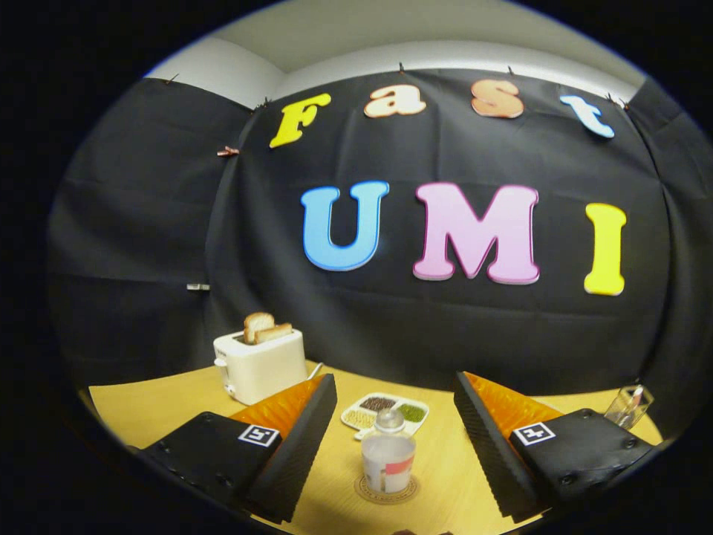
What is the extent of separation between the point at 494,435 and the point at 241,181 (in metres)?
1.234

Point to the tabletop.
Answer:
(163, 405)

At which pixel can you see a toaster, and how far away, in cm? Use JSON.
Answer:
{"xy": [261, 364], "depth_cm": 43.5}

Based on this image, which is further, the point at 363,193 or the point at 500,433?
the point at 363,193

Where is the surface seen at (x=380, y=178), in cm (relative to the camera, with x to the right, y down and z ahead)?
(6.6, -31.7, 70.9)

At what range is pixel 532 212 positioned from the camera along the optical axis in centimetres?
51.7

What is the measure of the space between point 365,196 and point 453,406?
0.700 metres

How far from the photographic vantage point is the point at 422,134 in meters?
0.664

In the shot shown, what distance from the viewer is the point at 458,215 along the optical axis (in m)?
0.603

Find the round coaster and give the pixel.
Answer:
(388, 498)

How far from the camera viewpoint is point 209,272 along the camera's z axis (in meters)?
1.012

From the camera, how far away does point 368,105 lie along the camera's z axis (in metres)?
0.762

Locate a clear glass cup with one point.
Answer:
(627, 406)

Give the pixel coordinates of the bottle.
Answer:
[387, 457]

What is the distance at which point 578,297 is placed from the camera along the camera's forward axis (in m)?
0.445

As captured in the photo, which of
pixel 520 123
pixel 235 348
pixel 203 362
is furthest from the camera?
pixel 203 362

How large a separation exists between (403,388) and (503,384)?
0.291m

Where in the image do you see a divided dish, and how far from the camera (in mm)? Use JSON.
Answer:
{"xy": [378, 403], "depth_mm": 453}

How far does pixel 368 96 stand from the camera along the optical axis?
0.769m

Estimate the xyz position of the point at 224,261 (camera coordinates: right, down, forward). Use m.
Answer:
(-0.599, -0.034, 0.985)

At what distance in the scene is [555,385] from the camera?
44.0 centimetres

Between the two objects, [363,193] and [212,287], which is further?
[212,287]

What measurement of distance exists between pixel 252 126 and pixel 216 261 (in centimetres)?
85.8
